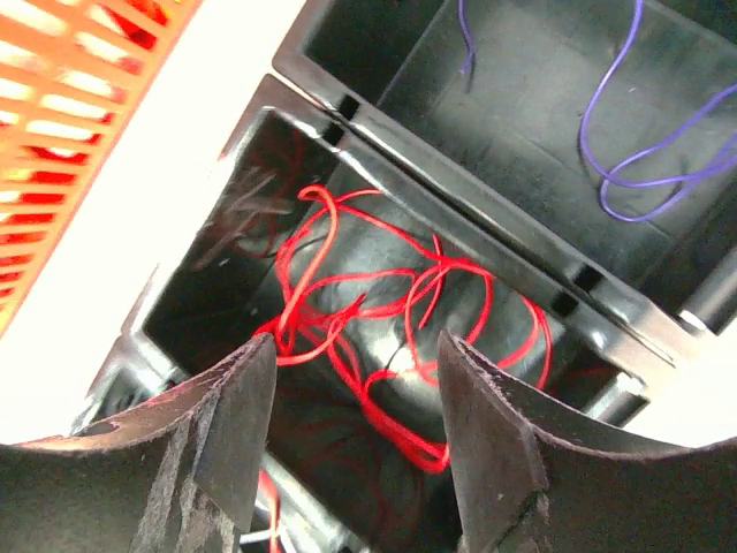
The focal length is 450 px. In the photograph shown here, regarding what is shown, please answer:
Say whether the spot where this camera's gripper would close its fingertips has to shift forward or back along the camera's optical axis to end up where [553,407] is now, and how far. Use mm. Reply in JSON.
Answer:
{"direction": "back", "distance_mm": 61}

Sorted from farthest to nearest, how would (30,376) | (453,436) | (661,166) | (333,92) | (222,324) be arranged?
(30,376) > (222,324) > (661,166) > (333,92) > (453,436)

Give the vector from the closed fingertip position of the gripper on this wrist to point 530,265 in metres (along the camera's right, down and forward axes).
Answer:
(0.051, -0.024, -0.016)

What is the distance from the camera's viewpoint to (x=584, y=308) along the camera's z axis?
0.129 meters

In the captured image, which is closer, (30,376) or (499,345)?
(499,345)

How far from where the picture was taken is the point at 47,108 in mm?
211

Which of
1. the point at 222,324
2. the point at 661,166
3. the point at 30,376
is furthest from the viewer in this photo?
the point at 30,376

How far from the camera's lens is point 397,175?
0.142m

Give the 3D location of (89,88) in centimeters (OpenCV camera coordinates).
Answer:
(-13.9, -9.5, 22.2)

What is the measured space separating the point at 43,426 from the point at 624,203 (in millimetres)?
385

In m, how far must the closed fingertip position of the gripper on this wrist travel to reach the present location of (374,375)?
0.087

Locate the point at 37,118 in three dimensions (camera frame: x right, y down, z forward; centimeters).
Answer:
(-15.6, -7.6, 21.0)

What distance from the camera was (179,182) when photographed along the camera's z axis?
0.261 metres

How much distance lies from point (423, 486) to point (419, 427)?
28 millimetres

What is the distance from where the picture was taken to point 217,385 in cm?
9.7

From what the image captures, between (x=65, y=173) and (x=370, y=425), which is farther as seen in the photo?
(x=65, y=173)

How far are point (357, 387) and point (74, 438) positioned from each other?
6.84 inches

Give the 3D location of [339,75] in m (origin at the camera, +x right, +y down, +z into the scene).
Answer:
(-0.011, -0.079, 0.174)

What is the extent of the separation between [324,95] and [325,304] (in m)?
0.116

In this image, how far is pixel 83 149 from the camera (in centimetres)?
24.3

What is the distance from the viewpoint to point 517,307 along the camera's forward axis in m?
0.207

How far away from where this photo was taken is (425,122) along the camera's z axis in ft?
0.697

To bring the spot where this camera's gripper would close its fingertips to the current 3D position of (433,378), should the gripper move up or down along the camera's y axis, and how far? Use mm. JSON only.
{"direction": "down", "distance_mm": 28}

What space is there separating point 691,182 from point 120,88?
0.277m

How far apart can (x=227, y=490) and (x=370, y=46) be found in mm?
164

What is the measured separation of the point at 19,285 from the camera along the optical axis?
0.281 meters
